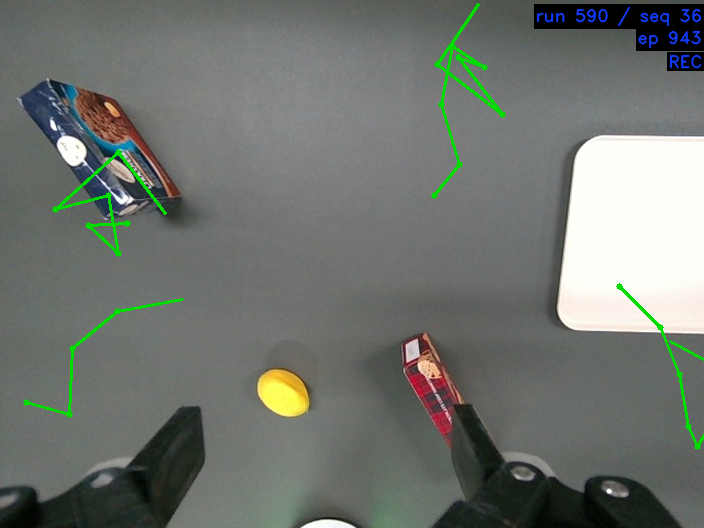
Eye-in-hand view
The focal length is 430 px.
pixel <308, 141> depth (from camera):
22 in
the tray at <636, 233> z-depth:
23 in
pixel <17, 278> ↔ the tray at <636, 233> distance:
35 in
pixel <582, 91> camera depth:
21 in
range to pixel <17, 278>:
25 in
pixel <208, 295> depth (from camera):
25 in
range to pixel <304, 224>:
23 in
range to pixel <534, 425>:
26 in
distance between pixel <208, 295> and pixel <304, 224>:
7 in
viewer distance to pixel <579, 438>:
26 in
